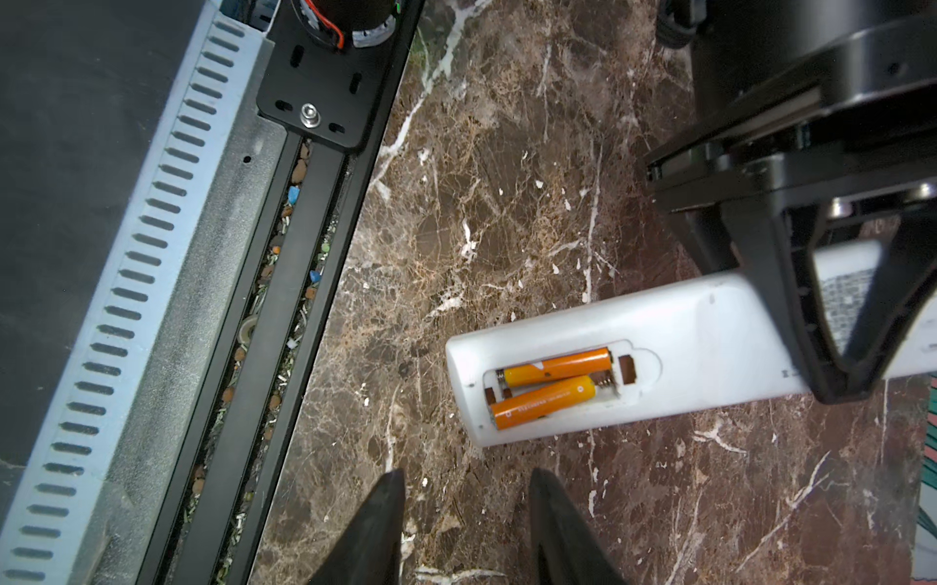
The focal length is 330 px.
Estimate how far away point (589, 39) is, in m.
0.303
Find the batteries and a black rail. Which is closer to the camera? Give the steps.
Batteries: pixel (557, 367), depth ≈ 13.5 cm
Black rail: pixel (309, 250), depth ≈ 23.2 cm
Comparison: 13.5 < 23.2
Closer to the camera: batteries
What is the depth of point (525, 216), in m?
0.278
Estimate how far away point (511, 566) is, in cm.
26.1
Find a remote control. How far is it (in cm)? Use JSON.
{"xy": [684, 350], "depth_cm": 12.6}
